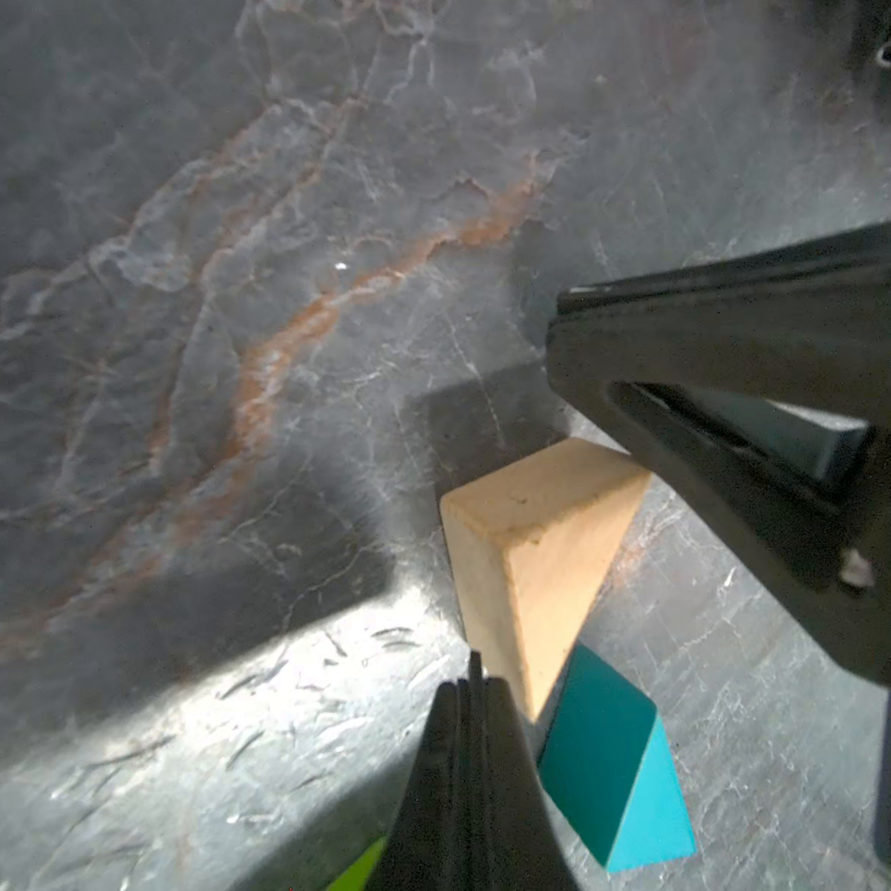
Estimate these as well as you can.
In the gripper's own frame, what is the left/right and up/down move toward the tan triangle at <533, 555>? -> 13 millimetres to the right, 23 millimetres up.
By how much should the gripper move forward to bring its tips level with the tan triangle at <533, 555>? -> 16 millimetres.
